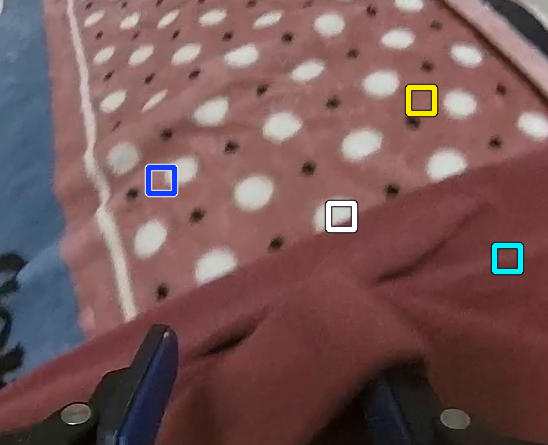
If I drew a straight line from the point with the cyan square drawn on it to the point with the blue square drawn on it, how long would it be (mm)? It comes to 175 mm.
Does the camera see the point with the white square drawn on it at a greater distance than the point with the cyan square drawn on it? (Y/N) Y
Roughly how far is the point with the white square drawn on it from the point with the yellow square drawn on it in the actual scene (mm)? Best guess: 79 mm.
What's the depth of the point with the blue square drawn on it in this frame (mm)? Around 221 mm.
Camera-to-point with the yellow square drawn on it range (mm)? About 204 mm.
